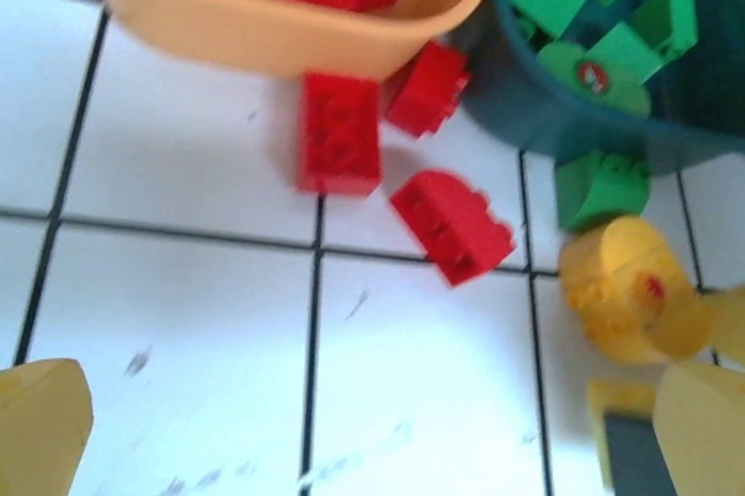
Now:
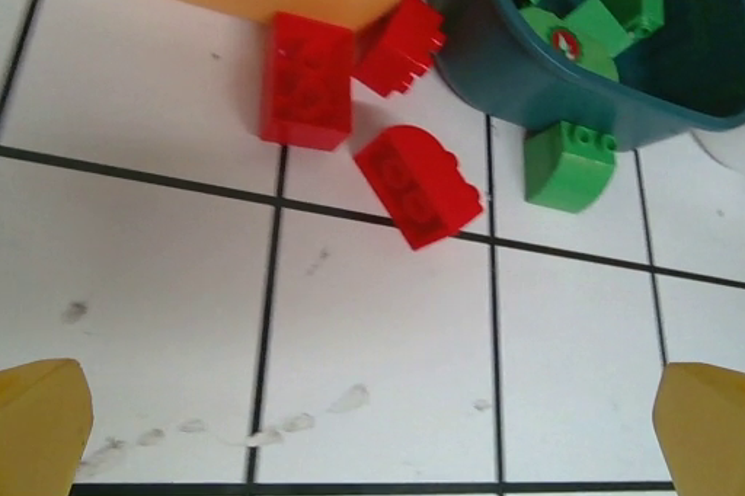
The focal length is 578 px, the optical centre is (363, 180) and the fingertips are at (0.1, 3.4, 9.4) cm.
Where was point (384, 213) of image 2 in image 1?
[419, 253]
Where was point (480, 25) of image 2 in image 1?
[502, 67]
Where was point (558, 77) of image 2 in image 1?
[581, 115]
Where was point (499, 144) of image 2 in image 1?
[532, 176]
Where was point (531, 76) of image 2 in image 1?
[556, 113]
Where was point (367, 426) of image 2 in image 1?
[413, 464]
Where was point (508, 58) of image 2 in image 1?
[532, 98]
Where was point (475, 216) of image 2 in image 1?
[507, 253]
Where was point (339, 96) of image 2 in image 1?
[369, 146]
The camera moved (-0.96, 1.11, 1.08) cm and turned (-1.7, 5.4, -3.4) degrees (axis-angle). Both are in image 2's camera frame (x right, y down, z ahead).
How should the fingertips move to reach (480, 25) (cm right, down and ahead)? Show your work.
In image 1: (502, 67)
Lens distortion: small
Corrected for the turn = (502, 67) rotated by (1.7, -5.4, 3.4) degrees = (453, 58)
Parallax in y = 58 − 25 = 33 px
Pixels from centre = 58 − 180 = -122 px
Depth = (focal length × move down − pixels from centre × move ahead) / parallax = (578 × 1.11 − (-122) × 1.08) / 33 = (641.58 − (-131.76)) / 33 = 773.34 / 33 = 23.4 cm
Right of the camera = (x − centre x) × depth / focal length = (480 − 363) × 23.4 / 578 = 4.7 cm
Down from the camera = (y − centre y) × depth / focal length = (25 − 180) × 23.4 / 578 = -6.3 cm
Offset = (right, down, depth) − fingertips = (4.7, -6.3, 23.4) − (0.1, 3.4, 9.4) = (4.6, -9.7, 14.0) cm
Would the fingertips close on that exact spot? no
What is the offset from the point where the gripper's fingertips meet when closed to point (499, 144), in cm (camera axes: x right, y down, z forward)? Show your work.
In image 1: (532, 176)
Lens distortion: small
Corrected for the turn = (532, 176) rotated by (1.7, -5.4, 3.4) degrees = (475, 167)
Parallax in x = 475 − 499 = -24 px
Pixels from centre = 475 − 363 = 112 px
Depth = (focal length × move right − pixels from centre × move ahead) / parallax = (578 × (-0.96) − 112 × 1.08) / (-24) = (-554.88 − 120.96) / (-24) = -675.84 / (-24) = 28.2 cm
Right of the camera = (x − centre x) × depth / focal length = (499 − 363) × 28.2 / 578 = 6.6 cm
Down from the camera = (y − centre y) × depth / focal length = (144 − 180) × 28.2 / 578 = -1.8 cm
Offset = (right, down, depth) − fingertips = (6.6, -1.8, 28.2) − (0.1, 3.4, 9.4) = (6.5, -5.2, 18.8) cm
Would the fingertips close on that exact spot? no
